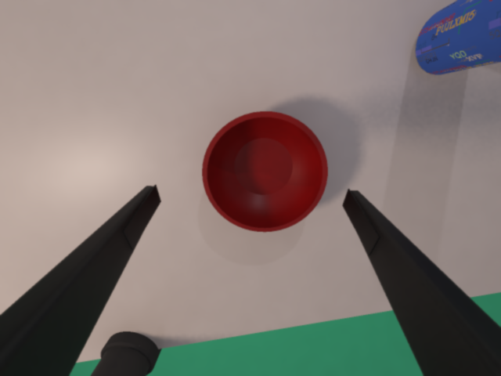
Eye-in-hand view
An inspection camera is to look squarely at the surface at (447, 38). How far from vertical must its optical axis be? 90 deg
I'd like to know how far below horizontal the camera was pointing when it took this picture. 70 deg
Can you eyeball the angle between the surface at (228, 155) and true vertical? 46 deg
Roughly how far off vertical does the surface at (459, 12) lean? 0 deg
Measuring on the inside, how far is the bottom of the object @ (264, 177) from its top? 3.8 centimeters
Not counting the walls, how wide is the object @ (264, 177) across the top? 11.1 centimeters
